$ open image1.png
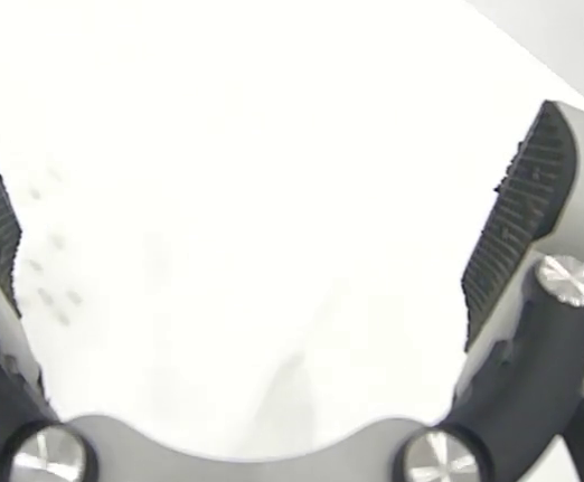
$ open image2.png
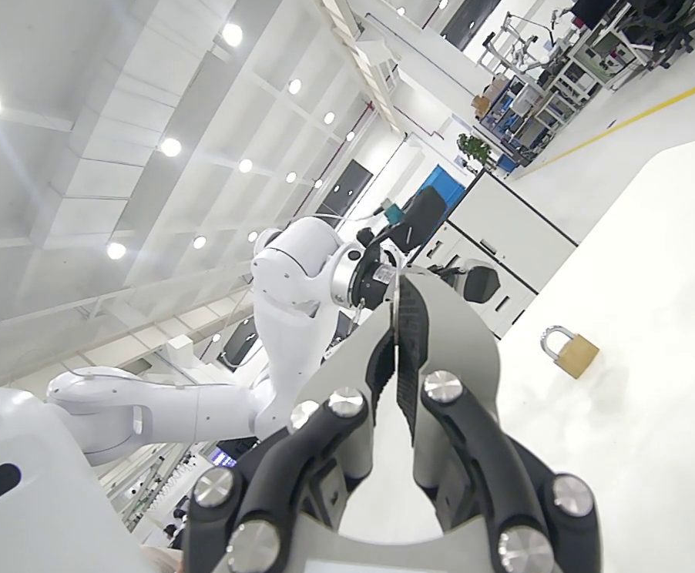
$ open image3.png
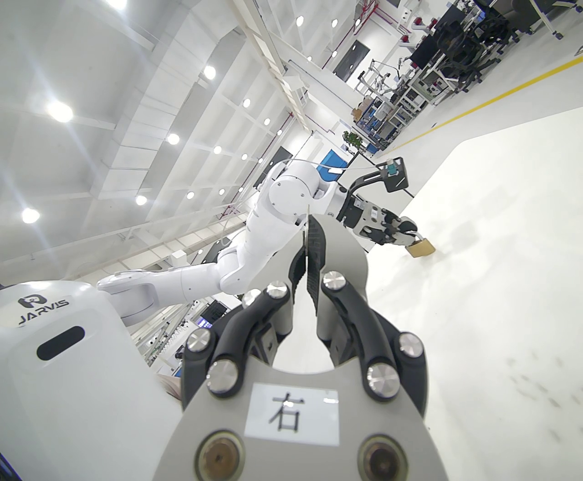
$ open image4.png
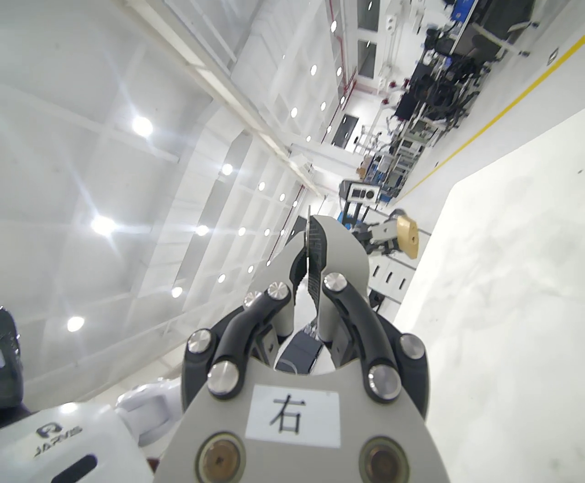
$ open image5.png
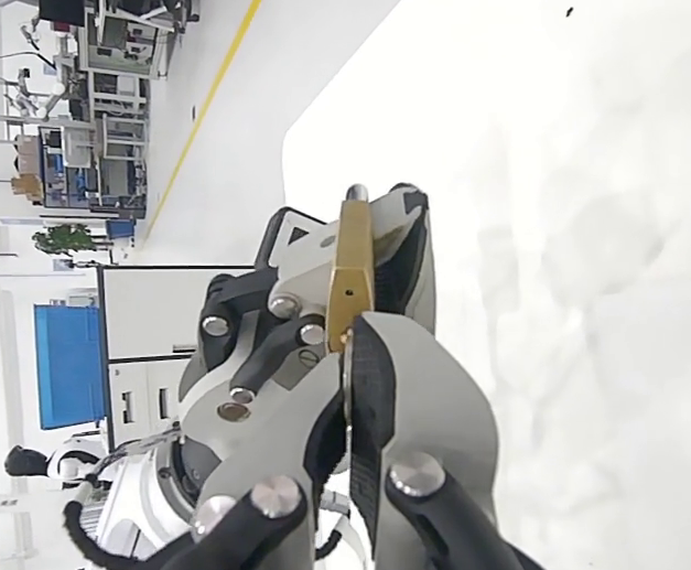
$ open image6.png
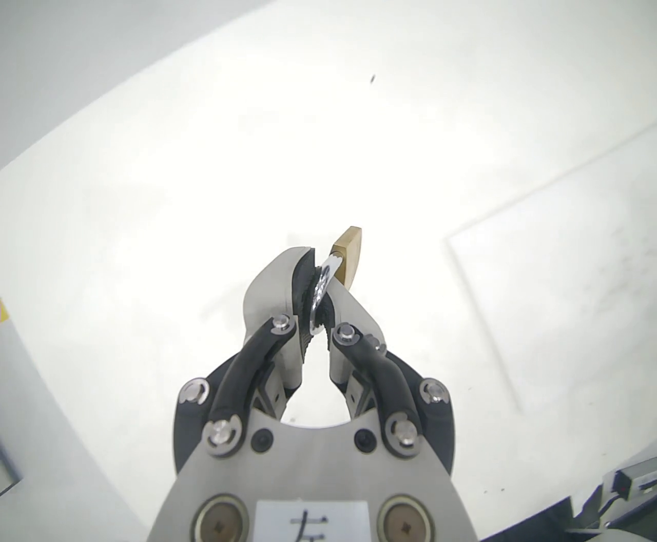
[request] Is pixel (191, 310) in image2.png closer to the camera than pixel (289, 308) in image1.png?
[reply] No.
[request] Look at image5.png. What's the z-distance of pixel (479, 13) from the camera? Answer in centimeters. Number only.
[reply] 33.7
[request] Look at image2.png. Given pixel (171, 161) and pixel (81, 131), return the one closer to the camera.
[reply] pixel (81, 131)
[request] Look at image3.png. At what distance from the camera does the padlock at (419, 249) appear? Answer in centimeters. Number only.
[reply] 42.2
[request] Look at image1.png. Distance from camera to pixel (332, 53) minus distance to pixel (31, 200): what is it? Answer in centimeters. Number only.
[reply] 8.3
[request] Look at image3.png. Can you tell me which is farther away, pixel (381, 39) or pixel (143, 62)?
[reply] pixel (381, 39)
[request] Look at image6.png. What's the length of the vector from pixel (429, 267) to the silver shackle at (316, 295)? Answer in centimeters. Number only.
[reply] 14.9
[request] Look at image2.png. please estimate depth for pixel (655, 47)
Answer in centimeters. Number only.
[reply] 309.5
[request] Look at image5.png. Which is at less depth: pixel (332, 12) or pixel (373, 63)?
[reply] pixel (373, 63)
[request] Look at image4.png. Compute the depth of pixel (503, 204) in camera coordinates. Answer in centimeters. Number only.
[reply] 34.8
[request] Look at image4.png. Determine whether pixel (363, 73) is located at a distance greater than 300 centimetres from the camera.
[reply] Yes.
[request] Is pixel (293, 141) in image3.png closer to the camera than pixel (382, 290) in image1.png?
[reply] No.
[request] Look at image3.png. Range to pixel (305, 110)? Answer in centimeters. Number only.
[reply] 588.9
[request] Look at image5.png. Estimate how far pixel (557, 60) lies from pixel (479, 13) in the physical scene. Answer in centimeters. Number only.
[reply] 7.3
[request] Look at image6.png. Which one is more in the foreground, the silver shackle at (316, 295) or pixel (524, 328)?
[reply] silver shackle at (316, 295)
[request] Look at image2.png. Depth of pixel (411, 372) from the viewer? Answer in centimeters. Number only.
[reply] 10.8
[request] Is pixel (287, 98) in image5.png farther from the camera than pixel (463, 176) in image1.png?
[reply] Yes.
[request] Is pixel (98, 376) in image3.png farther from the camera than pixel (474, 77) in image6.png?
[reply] Yes.
